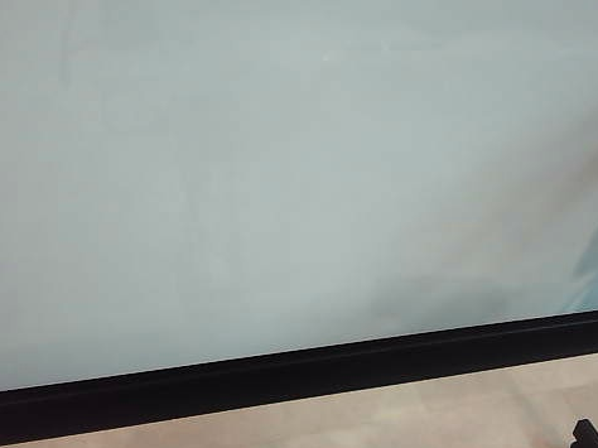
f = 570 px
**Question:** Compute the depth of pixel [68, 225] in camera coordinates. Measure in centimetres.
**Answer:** 29.9 centimetres.

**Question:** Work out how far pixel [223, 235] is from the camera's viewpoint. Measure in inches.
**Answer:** 12.6 inches.

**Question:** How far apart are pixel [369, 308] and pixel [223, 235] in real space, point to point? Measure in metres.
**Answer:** 0.114 metres.

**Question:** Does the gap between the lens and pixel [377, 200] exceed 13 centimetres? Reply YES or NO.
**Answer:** YES.

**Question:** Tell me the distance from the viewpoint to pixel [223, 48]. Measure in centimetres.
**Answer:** 26.4 centimetres.

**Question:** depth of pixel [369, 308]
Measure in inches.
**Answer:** 14.7 inches.

